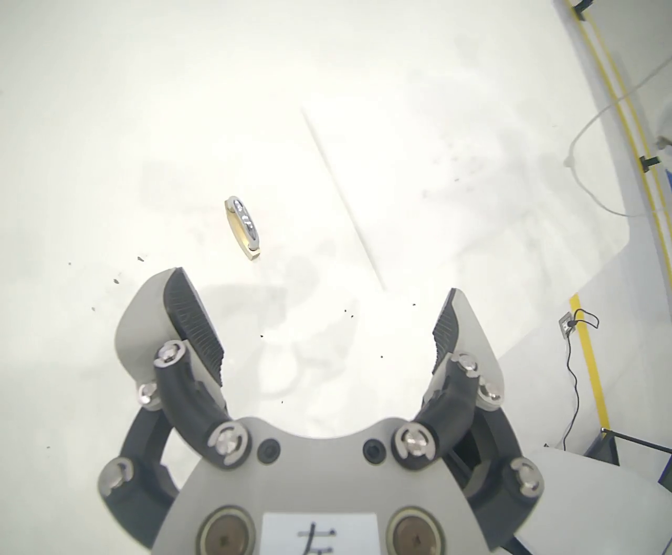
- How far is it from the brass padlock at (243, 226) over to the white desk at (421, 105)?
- 24.7 cm.
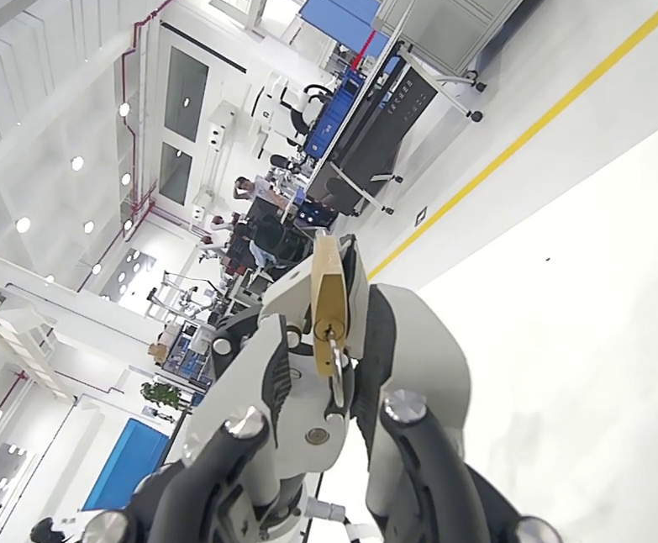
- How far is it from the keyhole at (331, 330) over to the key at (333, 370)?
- 1.5 cm.
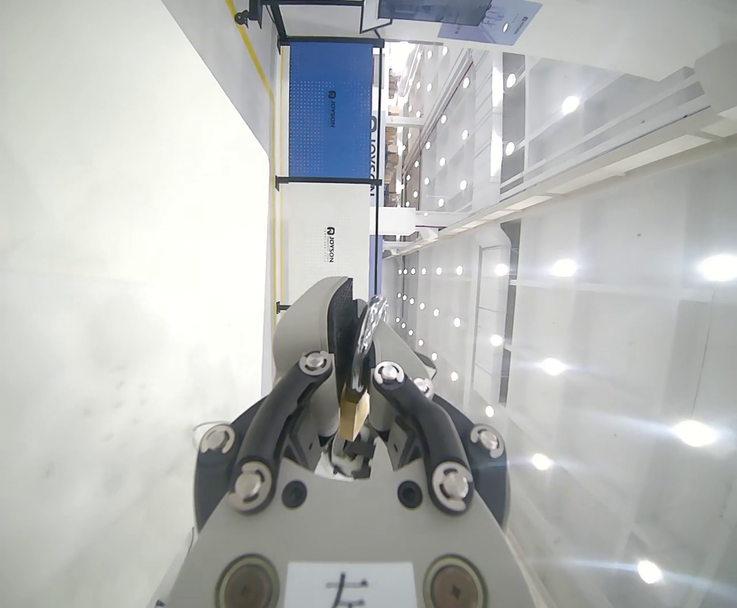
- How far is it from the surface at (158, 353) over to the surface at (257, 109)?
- 252.3 cm.
